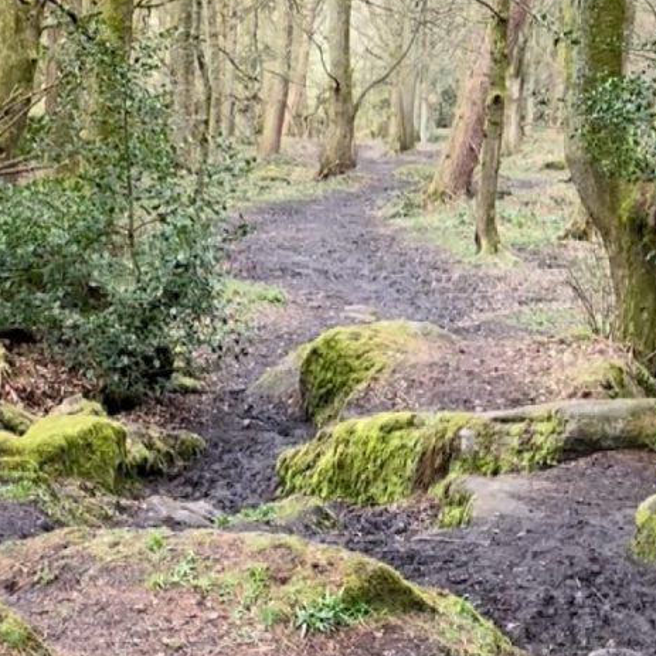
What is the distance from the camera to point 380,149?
133 ft

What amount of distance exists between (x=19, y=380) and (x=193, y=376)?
1701 millimetres

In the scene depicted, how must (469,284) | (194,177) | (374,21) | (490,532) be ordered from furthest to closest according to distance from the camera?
(374,21), (469,284), (194,177), (490,532)

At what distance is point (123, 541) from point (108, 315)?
4.02 m

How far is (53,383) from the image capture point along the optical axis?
30.8ft

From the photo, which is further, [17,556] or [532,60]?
[532,60]

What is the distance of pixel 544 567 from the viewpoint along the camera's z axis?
244 inches

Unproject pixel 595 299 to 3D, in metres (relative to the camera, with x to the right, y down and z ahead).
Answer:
(2.56, -0.28, 11.07)

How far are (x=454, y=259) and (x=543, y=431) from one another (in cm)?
852

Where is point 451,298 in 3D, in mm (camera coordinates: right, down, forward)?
(1463, -364, 13783)

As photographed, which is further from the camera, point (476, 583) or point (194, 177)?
point (194, 177)

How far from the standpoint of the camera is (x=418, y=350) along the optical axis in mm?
9674

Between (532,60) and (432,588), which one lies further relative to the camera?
(532,60)

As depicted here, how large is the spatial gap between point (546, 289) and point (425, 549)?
7770 millimetres

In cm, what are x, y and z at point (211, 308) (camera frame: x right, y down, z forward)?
(-95, -17, 957)

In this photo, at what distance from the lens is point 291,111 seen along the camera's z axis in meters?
43.8

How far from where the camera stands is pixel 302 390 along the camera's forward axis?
9.94 meters

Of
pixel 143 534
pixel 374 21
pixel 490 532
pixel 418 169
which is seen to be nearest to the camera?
pixel 143 534

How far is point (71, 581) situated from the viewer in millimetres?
5089

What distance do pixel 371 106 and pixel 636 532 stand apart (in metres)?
46.1

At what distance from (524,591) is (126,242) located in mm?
4852

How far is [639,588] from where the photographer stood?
599cm

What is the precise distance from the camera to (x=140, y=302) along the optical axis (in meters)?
9.13
